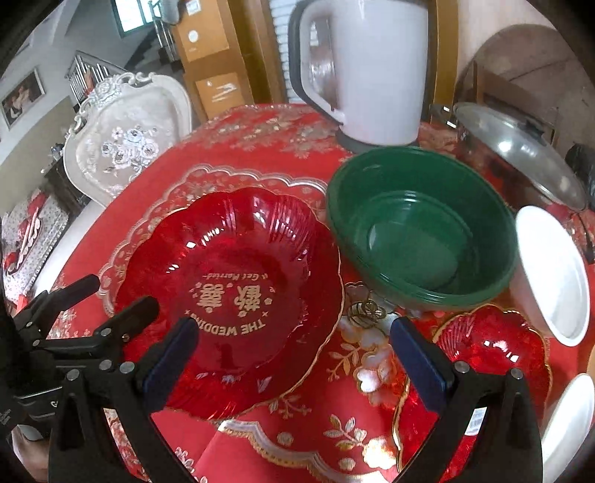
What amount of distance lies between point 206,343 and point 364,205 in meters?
0.193

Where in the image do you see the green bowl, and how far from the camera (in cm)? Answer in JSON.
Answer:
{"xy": [420, 226], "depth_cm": 21.4}

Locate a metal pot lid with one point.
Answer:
(520, 148)

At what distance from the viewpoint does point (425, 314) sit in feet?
0.548

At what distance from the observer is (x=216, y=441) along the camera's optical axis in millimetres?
131

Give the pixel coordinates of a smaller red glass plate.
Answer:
(483,356)

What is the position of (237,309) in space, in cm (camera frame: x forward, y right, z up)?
(19.3, -5.1, -5.0)

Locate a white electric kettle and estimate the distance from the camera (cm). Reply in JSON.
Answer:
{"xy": [371, 70], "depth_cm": 19.9}

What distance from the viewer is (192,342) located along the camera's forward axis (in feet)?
0.316

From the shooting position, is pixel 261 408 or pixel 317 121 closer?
pixel 261 408

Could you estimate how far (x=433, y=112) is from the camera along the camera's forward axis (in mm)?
238

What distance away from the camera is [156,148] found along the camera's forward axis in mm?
611

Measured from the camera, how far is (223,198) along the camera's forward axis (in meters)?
0.219

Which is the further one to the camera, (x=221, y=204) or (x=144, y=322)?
(x=221, y=204)

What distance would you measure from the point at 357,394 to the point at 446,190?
215 mm

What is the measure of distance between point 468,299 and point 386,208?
0.133 metres

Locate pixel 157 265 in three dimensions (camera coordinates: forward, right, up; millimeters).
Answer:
(206, -142, -14)

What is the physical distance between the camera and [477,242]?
178mm

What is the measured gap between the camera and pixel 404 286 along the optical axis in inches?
4.83

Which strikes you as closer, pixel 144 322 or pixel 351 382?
pixel 144 322

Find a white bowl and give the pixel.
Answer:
(551, 271)

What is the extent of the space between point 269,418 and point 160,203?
1.103 feet
